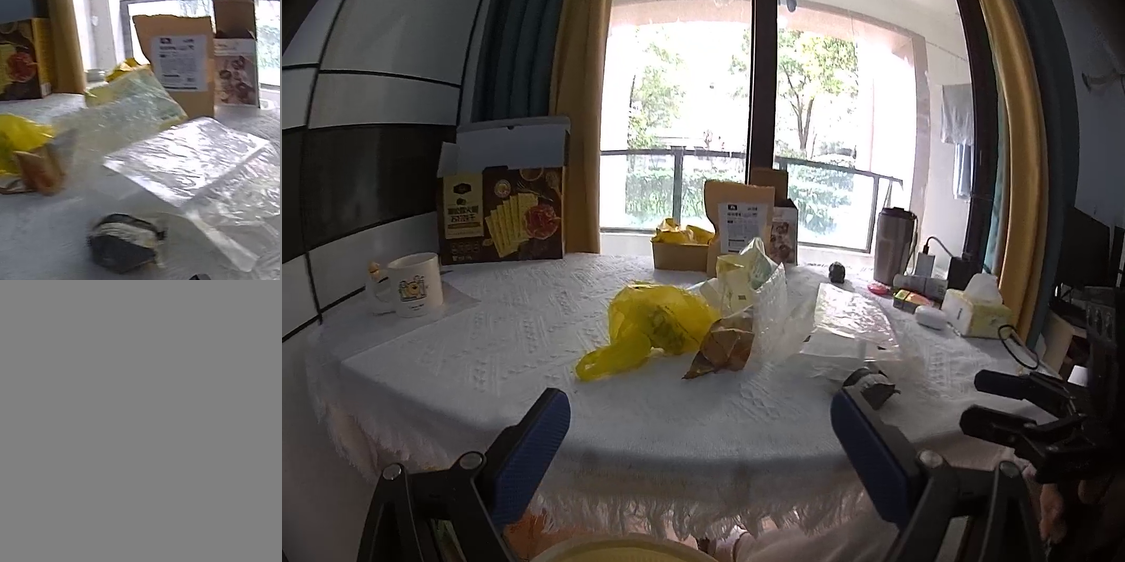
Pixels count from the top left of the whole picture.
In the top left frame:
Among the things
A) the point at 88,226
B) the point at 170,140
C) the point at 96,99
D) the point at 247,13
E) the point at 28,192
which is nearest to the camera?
the point at 88,226

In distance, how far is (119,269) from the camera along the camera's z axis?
0.666 ft

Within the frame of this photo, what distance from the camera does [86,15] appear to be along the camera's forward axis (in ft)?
7.99

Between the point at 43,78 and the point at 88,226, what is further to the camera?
the point at 43,78

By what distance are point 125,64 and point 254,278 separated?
1.931 ft

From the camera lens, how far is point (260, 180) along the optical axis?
0.27m

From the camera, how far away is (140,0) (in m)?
2.44

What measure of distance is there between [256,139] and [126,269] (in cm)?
18.6

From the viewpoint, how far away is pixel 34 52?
78.6cm

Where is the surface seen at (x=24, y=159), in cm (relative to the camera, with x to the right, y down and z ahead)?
(-10.9, 1.8, 29.6)

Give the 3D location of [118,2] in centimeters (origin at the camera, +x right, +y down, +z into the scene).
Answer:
(-12.3, -111.3, 250.5)

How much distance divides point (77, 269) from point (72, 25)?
2.496 ft

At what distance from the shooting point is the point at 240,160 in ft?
0.88

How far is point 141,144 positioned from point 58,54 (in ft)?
2.21

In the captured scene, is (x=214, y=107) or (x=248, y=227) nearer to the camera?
(x=248, y=227)

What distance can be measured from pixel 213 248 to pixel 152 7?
2463 millimetres

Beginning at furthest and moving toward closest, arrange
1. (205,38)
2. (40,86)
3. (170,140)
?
(40,86) > (205,38) > (170,140)

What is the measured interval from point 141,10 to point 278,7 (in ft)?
3.47

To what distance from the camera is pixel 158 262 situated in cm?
21.4

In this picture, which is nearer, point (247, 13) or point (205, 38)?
point (205, 38)

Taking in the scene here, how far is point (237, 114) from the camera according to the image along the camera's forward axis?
59.2cm

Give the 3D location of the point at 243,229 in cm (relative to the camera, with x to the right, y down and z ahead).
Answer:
(7.9, 6.3, 22.9)

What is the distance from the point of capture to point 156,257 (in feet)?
0.68
